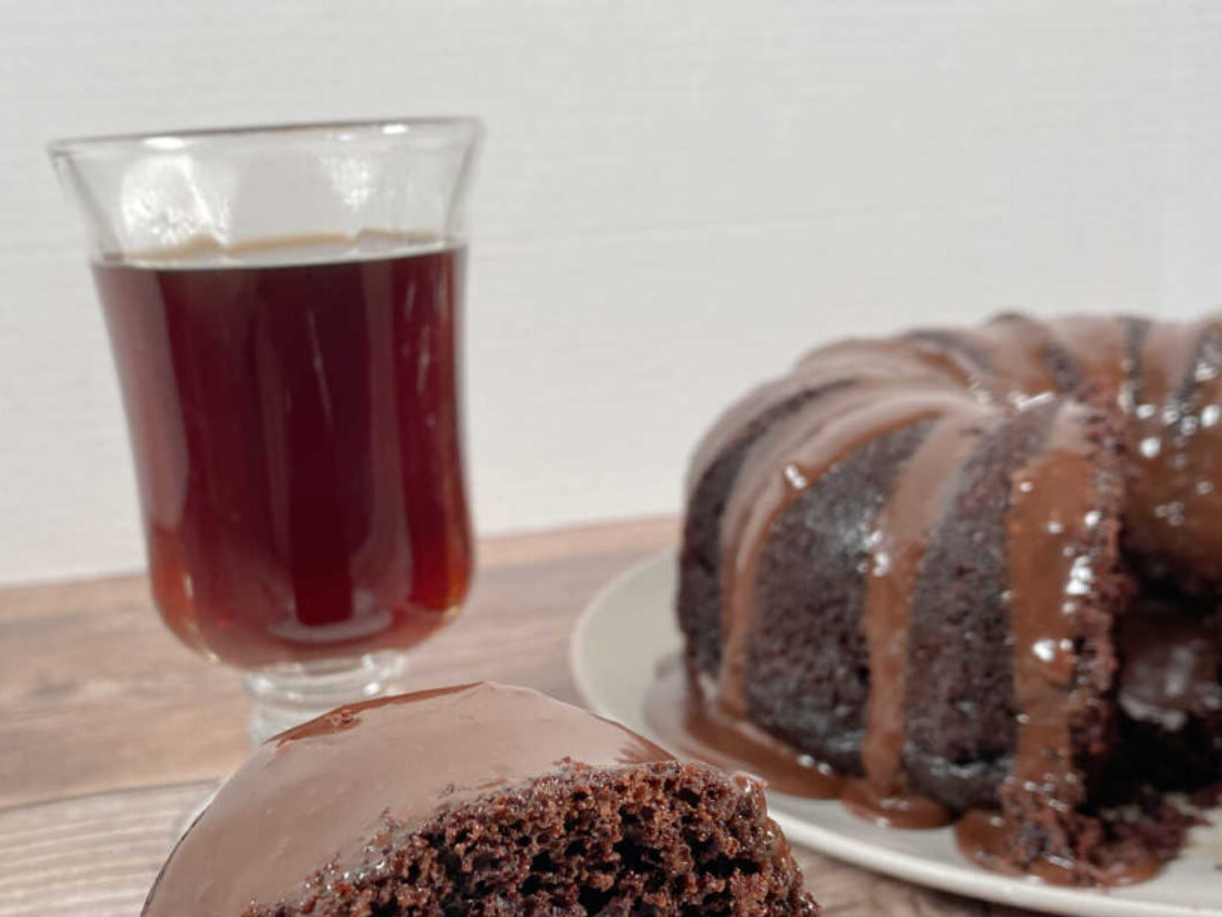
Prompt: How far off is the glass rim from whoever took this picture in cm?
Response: 40.4 cm

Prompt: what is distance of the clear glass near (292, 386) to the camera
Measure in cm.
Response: 41.5 cm

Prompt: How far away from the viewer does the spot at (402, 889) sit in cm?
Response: 29.4 cm

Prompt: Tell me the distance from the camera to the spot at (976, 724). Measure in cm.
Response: 44.4 cm

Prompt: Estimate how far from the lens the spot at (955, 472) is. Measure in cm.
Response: 44.9 cm

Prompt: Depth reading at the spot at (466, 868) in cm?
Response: 29.8 cm

